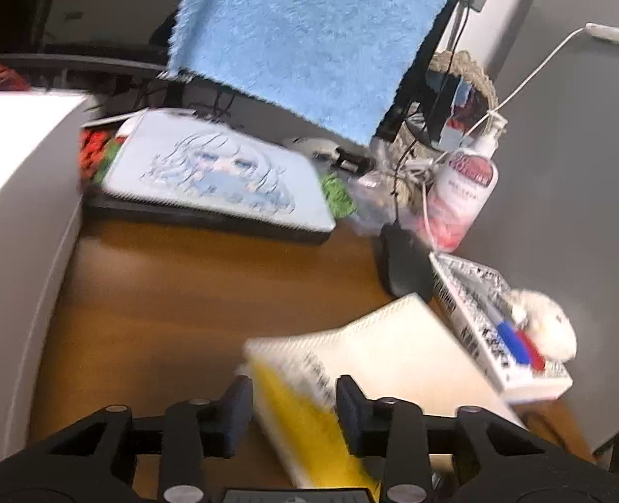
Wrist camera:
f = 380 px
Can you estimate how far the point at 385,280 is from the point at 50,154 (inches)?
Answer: 11.8 in
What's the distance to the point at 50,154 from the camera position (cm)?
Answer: 16.4 cm
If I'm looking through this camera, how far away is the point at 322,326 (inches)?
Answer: 11.2 in
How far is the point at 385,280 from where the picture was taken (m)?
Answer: 0.360 m
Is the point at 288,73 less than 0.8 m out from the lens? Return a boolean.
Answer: True
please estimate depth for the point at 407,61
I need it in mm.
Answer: 438 mm
